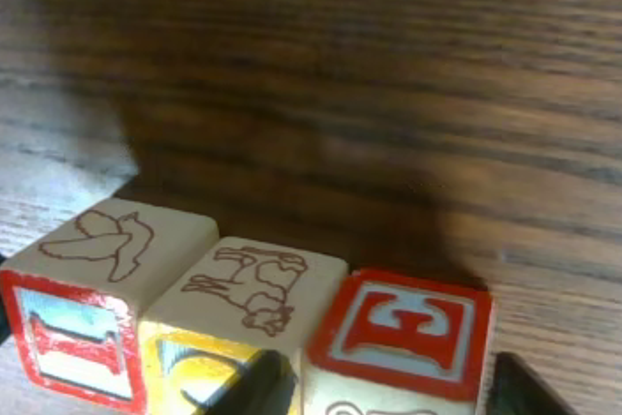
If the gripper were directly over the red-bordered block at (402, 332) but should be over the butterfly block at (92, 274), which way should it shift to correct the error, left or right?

left

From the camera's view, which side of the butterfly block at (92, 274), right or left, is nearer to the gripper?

right

